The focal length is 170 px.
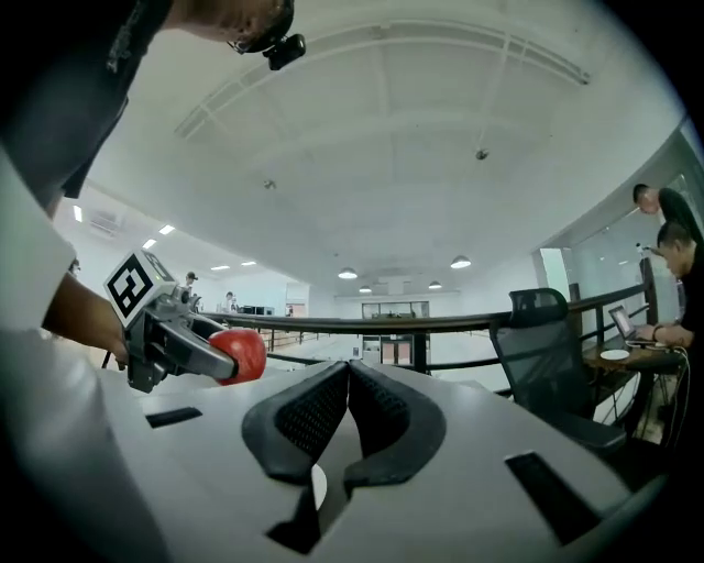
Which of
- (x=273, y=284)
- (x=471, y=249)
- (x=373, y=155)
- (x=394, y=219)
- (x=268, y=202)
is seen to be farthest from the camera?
(x=273, y=284)

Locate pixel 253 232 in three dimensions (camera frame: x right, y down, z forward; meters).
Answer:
(-2.203, -1.016, 3.364)

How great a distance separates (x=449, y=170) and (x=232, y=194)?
4.234 metres

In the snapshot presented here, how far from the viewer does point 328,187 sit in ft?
10.043

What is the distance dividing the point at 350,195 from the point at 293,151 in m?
1.419

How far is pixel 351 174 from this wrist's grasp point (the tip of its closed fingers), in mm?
3317

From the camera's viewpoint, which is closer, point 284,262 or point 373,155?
point 373,155

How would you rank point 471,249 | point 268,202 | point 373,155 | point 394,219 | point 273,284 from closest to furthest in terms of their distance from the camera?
point 373,155
point 268,202
point 394,219
point 471,249
point 273,284

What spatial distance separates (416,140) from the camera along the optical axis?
2.052 metres

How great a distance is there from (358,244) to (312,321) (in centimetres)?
438.2

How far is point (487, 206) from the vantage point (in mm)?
3185

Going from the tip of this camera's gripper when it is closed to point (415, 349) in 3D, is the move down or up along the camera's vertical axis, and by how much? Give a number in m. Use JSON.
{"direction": "down", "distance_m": 0.289}

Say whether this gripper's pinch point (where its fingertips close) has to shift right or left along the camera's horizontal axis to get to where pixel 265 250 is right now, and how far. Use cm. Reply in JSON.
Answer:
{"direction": "left", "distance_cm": 206.0}

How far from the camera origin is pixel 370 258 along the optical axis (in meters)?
5.851

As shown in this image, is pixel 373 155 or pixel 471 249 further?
pixel 471 249

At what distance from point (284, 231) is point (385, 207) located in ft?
8.596

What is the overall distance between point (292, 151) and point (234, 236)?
2.015m

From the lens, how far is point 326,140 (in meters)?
2.117

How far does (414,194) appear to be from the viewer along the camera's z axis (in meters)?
3.180

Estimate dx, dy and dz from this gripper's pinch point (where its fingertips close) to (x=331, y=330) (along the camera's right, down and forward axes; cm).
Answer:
(-9.5, 22.2, 73.0)

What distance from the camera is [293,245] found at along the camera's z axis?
4555mm

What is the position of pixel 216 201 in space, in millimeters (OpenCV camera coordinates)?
(-2560, -1439, 2471)

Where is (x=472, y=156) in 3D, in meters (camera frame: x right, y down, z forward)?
(2.108, -2.109, 2.125)

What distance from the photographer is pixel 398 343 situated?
6.612m

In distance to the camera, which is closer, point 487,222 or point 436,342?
point 487,222

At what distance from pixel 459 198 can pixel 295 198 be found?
3616mm

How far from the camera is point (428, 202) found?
3.380m
